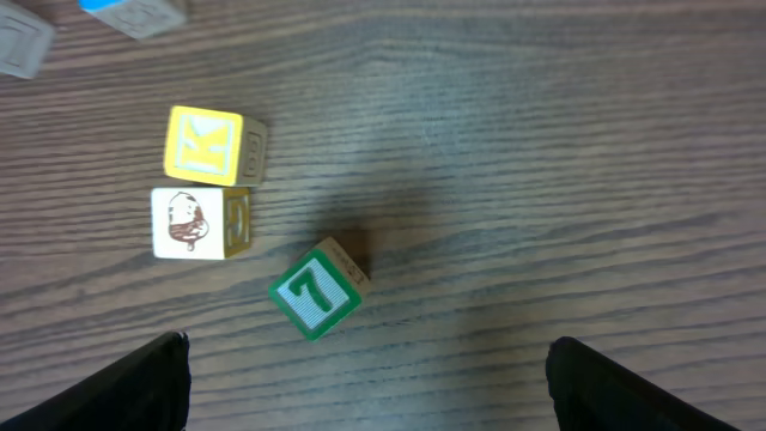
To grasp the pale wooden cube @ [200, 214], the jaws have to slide left.
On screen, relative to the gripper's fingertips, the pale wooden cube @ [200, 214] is higher.
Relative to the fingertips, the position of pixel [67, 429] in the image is lower.
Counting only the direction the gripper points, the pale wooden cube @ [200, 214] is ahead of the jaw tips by 7 centimetres.
